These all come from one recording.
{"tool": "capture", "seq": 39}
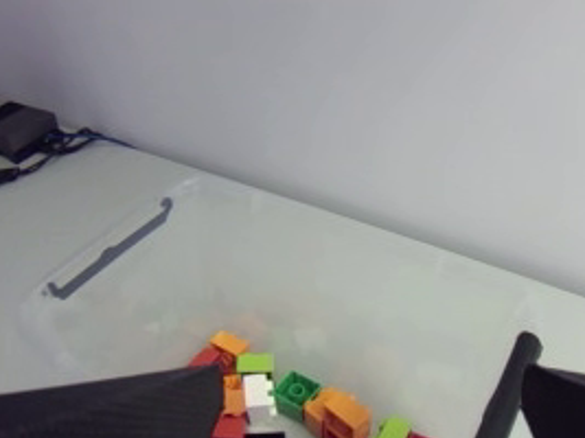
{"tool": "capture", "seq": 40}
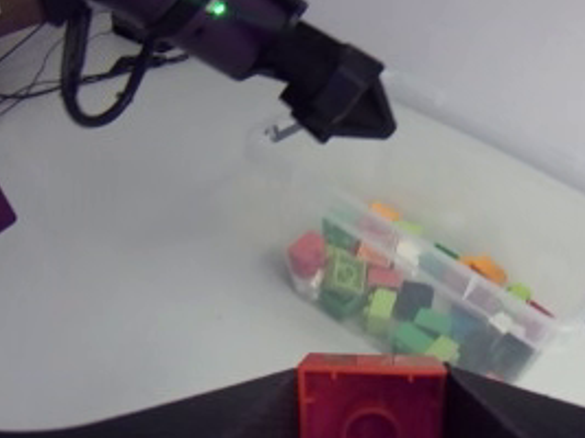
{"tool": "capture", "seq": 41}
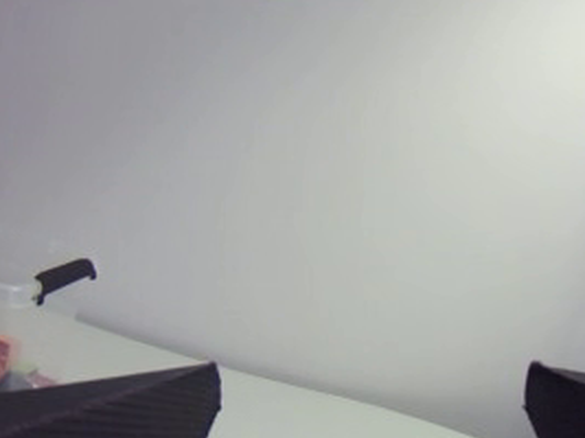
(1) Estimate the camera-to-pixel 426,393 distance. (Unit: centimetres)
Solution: 78.2 centimetres
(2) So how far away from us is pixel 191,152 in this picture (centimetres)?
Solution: 76.3 centimetres
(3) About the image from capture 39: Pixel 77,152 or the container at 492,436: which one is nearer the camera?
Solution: the container at 492,436
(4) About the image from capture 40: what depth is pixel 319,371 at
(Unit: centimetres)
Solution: 10.1 centimetres
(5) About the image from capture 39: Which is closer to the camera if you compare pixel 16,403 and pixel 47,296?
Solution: pixel 16,403
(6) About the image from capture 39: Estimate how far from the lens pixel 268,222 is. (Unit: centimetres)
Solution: 36.1 centimetres
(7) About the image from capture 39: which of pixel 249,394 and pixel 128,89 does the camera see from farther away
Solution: pixel 128,89
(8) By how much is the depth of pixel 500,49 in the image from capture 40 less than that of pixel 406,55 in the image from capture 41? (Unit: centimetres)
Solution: 13.1 centimetres
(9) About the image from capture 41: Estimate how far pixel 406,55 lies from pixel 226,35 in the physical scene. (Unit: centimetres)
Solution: 28.3 centimetres
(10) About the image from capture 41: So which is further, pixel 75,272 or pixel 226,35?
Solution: pixel 226,35
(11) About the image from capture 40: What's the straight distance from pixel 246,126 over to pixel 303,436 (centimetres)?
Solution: 66.4 centimetres
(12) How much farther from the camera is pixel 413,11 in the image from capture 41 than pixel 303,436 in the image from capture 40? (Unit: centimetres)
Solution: 63.0 centimetres
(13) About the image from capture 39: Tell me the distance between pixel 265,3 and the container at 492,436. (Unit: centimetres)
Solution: 52.9 centimetres
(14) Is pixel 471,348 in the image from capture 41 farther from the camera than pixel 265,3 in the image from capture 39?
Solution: yes
